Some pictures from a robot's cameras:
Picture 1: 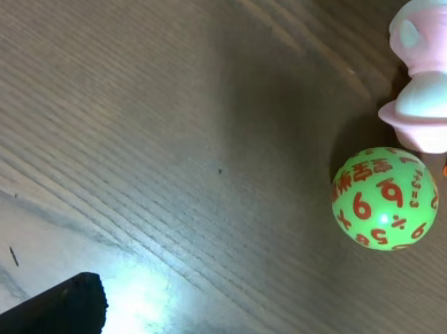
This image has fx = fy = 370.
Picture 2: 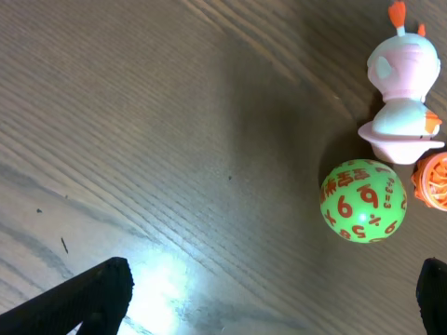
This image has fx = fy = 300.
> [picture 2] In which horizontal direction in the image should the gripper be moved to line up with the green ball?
Right.
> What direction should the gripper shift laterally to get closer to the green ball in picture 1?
Right.
